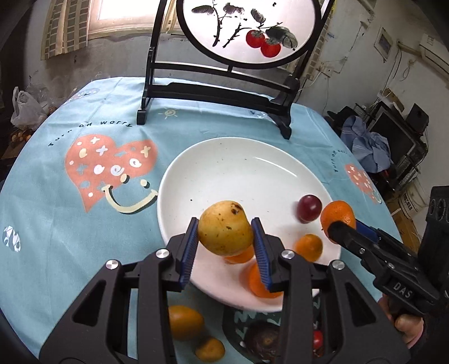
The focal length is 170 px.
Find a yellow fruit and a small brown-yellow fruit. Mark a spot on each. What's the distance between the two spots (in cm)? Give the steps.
Yellow fruit: at (186, 321), depth: about 10.2 cm
Small brown-yellow fruit: at (225, 231), depth: about 9.9 cm
Offset in the image plane: about 9.2 cm
Depth offset = 10.2 - 9.9 = 0.3 cm
Distance = sqrt(offset in the image plane^2 + depth offset^2) = sqrt(9.2^2 + 0.3^2) = 9.2 cm
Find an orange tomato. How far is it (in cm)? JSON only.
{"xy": [309, 247], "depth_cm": 17.1}
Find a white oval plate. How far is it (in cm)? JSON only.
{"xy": [250, 172], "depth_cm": 27.8}
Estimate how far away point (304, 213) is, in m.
0.220
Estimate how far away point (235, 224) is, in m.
0.102
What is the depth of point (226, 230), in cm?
10.0
